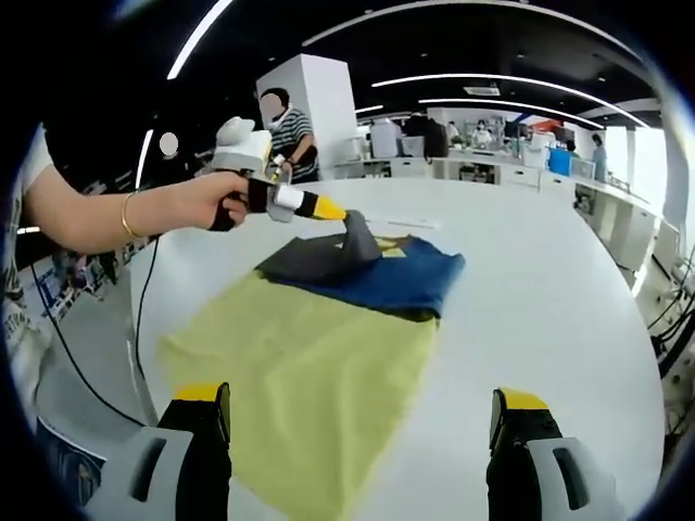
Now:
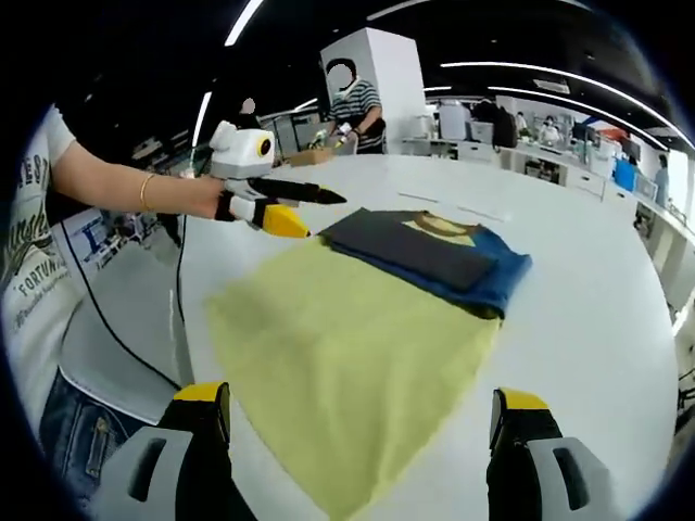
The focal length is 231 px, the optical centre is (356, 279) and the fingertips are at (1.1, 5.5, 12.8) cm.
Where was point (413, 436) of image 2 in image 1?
[368, 444]
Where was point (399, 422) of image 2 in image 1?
[352, 432]
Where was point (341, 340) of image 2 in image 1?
[287, 363]
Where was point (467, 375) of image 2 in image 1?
[410, 378]
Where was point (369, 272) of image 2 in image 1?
[306, 297]
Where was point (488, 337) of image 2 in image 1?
[426, 339]
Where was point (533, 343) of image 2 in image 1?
[475, 336]
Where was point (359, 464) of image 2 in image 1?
[324, 478]
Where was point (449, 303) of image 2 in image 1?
[384, 313]
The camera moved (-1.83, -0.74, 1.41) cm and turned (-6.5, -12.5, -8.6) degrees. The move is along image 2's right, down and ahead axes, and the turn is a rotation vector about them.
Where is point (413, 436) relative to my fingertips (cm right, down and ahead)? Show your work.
In image 1: (368, 444)
Lens distortion: too large to triangulate
Estimated depth: about 14.3 cm
Right of the camera: about 4.3 cm
Down from the camera: about 12.1 cm
Offset = (right, down, depth) - fingertips = (4.3, 12.1, 14.3) - (1.1, 5.5, 12.8) = (3.2, 6.6, 1.5) cm
Is that point where the fingertips would close? no
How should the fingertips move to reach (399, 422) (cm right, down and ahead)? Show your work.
In image 1: (352, 432)
Lens distortion: large, but it has little effect on this depth
With the camera's turn undone = (352, 432) rotated by (6.5, 12.5, 8.6) degrees = (382, 400)
Disparity in y = 400 - 422 = -22 px
Pixels from centre = 400 - 279 = 121 px
Depth = (focal length * move down - pixels from centre * move ahead) / disparity = (231 * (-0.74) - 121 * 1.41) / (-22) = (-170.94 - 170.61) / (-22) = -341.55 / (-22) = 15.5 cm
Right of the camera: about 3.3 cm
Down from the camera: about 11.3 cm
Offset = (right, down, depth) - fingertips = (3.3, 11.3, 15.5) - (1.1, 5.5, 12.8) = (2.2, 5.8, 2.7) cm
Is that point where the fingertips would close? no
